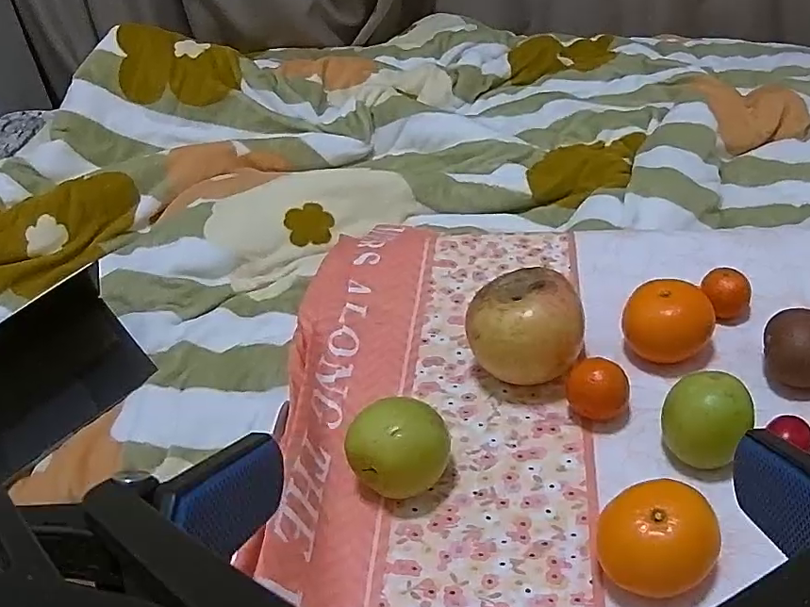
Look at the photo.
> If this photo were printed on thin paper and held up to a light, would the green apple at pixel x=397, y=449 look to the right or left of the brownish fruit at pixel x=805, y=347 when seen from the back?
Right
> In this photo, which edge of the green apple at pixel x=397, y=449 faces toward the large orange at pixel x=659, y=530: right or left?
Right
> Would a hand coming straight in from the right edge of the frame pass the brownish fruit at pixel x=805, y=347's horizontal position before reaching the large orange at pixel x=659, y=530's?
Yes
